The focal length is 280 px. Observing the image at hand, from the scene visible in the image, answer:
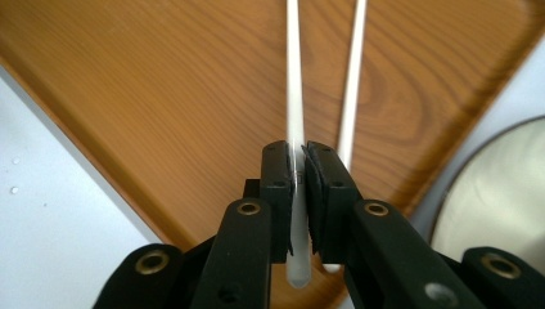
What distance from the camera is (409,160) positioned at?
145mm

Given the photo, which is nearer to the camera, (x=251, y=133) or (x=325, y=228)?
(x=325, y=228)

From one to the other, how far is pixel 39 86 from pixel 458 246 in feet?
0.737

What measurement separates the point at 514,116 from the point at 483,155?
0.066 meters

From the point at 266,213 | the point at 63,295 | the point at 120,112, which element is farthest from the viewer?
the point at 120,112

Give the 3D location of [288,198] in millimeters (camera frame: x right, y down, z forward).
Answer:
(5, 12, 77)

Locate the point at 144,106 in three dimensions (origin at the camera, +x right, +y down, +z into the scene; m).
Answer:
(-0.068, -0.026, 0.148)

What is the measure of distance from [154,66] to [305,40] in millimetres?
87

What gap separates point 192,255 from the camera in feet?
0.213

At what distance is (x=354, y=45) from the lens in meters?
0.163

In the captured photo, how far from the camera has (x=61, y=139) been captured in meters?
0.143

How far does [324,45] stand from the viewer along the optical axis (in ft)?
0.539

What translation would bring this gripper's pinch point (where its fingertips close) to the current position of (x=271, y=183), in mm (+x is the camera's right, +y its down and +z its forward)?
(-9, 2, -34)

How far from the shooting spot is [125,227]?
0.433 ft

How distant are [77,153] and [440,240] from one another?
179mm

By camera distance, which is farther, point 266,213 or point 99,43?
point 99,43

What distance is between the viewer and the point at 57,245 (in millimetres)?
128

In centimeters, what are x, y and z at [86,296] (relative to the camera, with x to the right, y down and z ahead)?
(-8.2, 6.3, 12.3)

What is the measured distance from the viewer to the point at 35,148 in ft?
0.462

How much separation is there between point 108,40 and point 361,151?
6.09 inches

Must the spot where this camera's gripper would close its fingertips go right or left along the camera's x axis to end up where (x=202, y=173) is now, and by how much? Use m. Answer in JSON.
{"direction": "left", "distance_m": 0.043}

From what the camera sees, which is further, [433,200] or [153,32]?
[153,32]

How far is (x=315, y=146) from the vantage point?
99 mm

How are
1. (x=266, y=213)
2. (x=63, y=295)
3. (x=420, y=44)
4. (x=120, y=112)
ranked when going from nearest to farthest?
1. (x=266, y=213)
2. (x=63, y=295)
3. (x=120, y=112)
4. (x=420, y=44)

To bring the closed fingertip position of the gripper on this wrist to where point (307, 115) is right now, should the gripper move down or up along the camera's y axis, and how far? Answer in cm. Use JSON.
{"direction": "up", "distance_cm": 2.8}

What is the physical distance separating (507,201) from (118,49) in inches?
8.53

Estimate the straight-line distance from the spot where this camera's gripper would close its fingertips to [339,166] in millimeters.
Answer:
28
